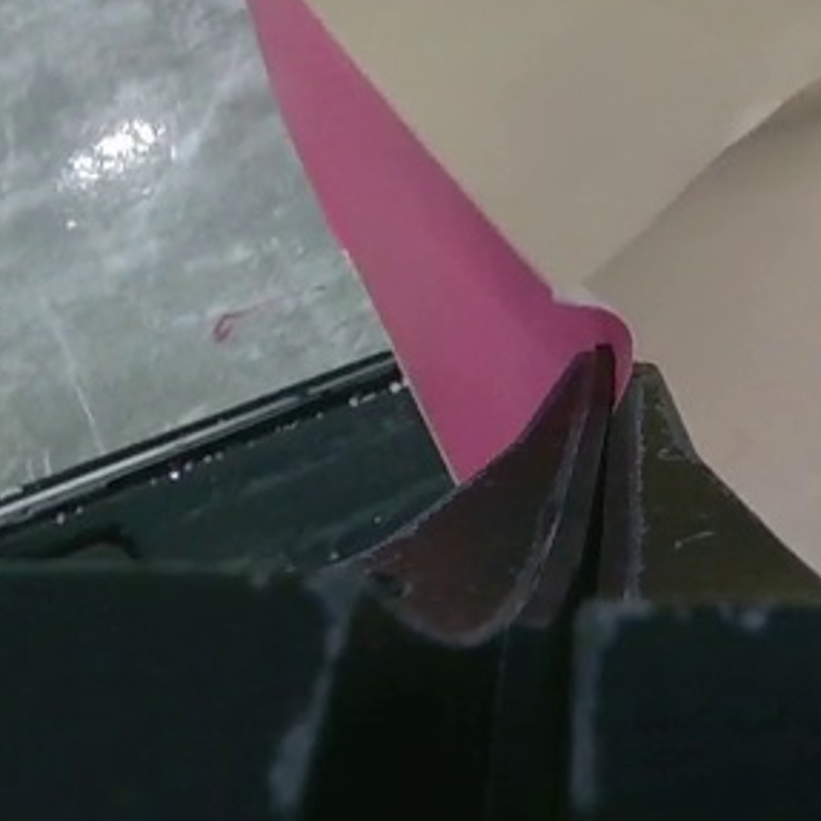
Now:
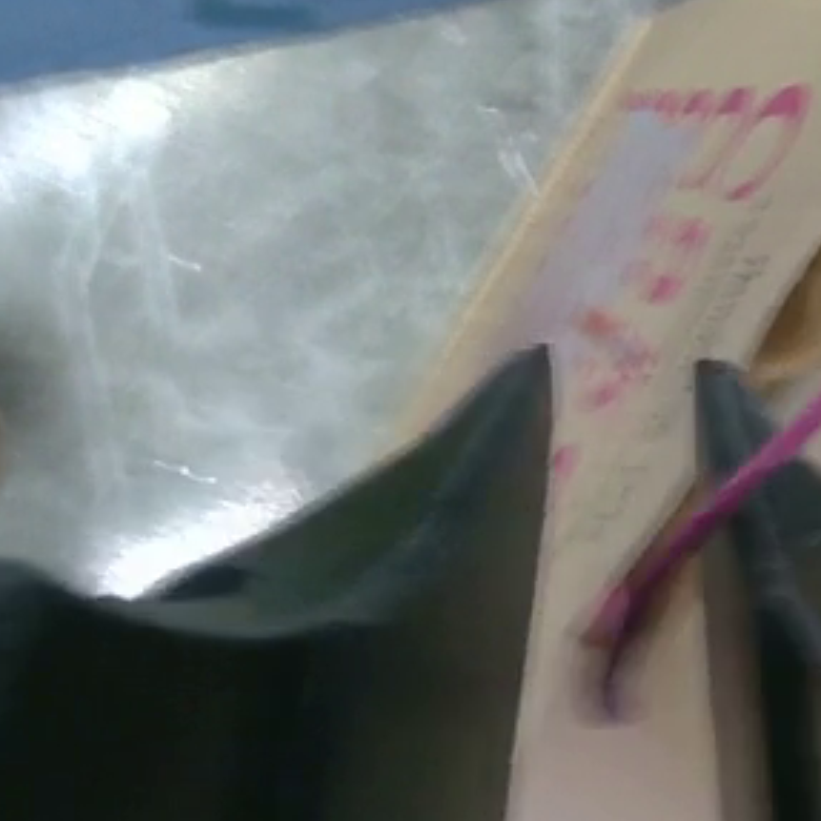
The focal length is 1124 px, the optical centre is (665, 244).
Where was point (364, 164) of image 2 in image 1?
out of view
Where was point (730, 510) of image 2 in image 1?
on the gripper
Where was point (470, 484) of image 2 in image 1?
on the gripper
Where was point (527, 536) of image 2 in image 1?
on the gripper
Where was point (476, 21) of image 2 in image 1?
out of view
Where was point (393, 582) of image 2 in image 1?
on the gripper
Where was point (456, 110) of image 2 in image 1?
out of view
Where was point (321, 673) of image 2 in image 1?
on the gripper
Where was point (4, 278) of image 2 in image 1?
out of view
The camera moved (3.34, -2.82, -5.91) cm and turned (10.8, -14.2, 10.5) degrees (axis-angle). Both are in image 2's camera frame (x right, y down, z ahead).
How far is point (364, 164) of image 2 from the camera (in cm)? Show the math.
In image 1: out of view, so can't triangulate
Depth ≈ 42.4 cm
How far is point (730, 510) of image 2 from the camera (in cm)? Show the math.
In image 1: it moves with the camera, so can't triangulate
Depth ≈ 9.6 cm
